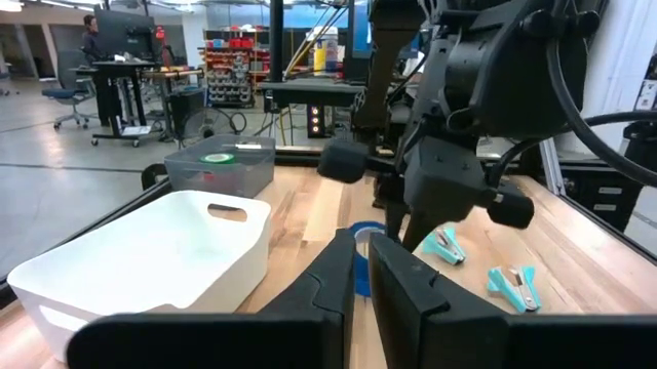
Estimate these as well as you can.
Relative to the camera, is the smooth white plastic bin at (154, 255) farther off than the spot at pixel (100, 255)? Yes.
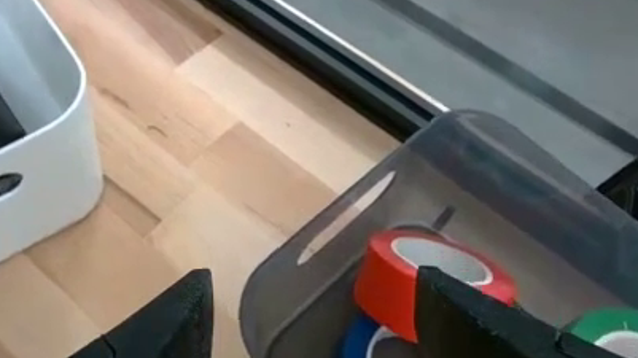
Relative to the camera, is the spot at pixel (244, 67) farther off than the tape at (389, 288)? Yes.
